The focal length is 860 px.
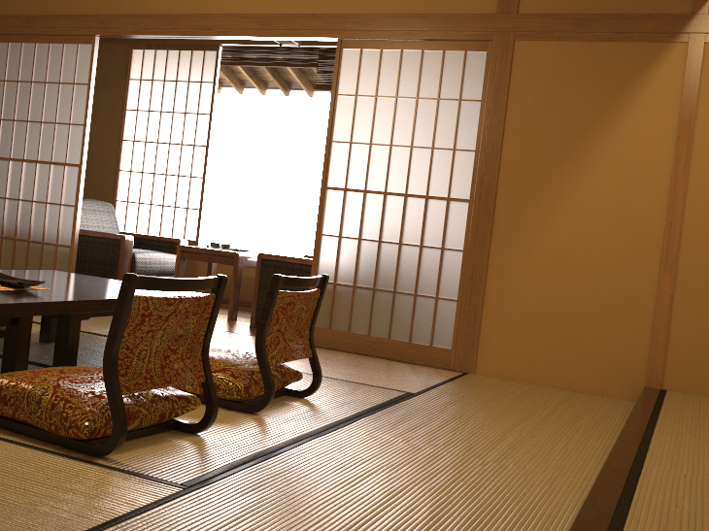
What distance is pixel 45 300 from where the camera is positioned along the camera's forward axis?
124 inches

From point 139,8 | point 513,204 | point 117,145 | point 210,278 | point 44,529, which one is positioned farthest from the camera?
point 117,145

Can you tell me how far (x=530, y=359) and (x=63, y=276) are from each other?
8.48 ft

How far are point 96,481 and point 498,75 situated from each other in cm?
353

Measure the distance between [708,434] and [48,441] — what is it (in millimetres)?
2527

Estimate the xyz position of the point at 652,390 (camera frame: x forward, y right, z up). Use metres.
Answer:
(4.56, 1.55, -0.65)

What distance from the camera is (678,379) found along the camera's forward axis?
463 cm

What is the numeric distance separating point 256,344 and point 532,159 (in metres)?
2.32

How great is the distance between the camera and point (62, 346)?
11.3 feet

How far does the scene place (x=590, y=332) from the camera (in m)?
4.80

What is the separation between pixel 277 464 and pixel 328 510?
1.35ft

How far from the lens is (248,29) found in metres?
5.60

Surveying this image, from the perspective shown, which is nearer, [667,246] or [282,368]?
[282,368]

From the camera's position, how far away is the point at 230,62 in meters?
7.65

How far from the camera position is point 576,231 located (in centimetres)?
483

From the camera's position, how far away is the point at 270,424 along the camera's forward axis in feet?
10.4

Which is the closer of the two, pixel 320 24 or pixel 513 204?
pixel 513 204

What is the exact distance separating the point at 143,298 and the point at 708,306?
3.22m

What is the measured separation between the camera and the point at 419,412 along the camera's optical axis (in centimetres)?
372

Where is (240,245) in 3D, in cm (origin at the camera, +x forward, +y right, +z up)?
(1281, -171, 30)

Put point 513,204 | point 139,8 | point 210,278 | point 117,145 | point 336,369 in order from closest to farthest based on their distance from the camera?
point 210,278
point 336,369
point 513,204
point 139,8
point 117,145

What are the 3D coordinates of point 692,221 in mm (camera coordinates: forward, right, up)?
(4611, 1782, 231)
